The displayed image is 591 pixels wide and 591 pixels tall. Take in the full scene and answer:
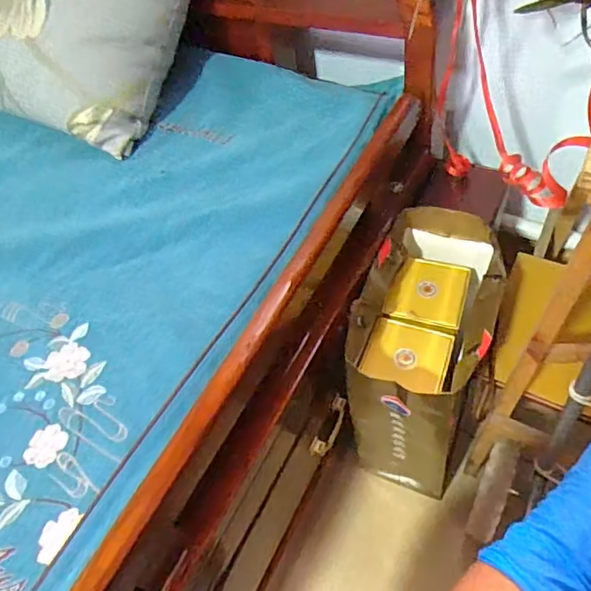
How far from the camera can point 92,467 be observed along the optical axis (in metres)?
0.478

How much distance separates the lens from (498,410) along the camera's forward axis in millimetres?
654

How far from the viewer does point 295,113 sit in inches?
29.01

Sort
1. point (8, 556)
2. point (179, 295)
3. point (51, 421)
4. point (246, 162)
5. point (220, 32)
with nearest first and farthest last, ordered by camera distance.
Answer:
point (8, 556) < point (51, 421) < point (179, 295) < point (246, 162) < point (220, 32)

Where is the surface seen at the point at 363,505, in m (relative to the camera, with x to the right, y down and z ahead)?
(0.099, 0.299, 0.834)

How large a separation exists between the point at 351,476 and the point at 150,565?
0.461 meters

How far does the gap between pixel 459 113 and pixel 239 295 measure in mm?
518

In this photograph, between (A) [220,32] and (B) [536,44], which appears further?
(A) [220,32]

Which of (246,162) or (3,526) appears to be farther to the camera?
(246,162)

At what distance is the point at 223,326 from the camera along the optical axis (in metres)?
0.544

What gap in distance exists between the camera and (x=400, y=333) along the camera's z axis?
70.7cm

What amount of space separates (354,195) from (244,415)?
0.865 feet

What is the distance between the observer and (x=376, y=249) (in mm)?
702

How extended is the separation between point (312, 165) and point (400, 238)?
16.1 centimetres

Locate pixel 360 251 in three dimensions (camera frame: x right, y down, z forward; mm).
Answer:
(79, -54, 667)

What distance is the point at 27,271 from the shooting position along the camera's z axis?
24.05 inches

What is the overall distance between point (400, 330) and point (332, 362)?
3.79 inches

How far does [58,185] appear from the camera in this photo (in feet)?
2.301

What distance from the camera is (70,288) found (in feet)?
1.939

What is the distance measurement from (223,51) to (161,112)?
5.92 inches

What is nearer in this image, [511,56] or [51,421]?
[51,421]

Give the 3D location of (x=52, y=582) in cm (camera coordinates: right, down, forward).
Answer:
(-17.8, 20.9, 43.2)

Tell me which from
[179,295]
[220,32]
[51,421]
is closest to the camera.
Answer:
[51,421]
